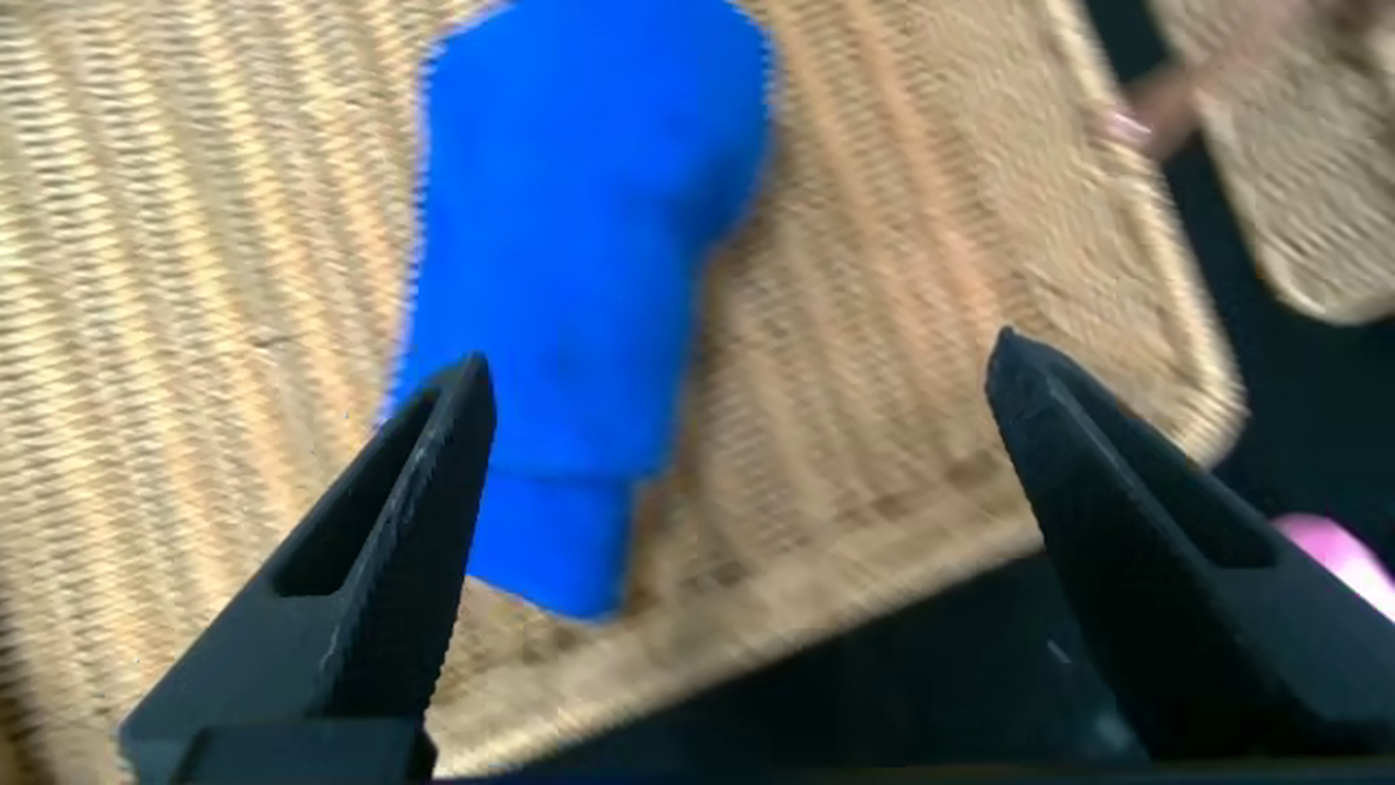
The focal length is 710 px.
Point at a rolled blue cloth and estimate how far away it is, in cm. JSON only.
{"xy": [589, 240], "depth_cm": 20.1}
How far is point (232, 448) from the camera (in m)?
0.239
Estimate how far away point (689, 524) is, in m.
0.247
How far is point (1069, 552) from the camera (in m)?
0.101
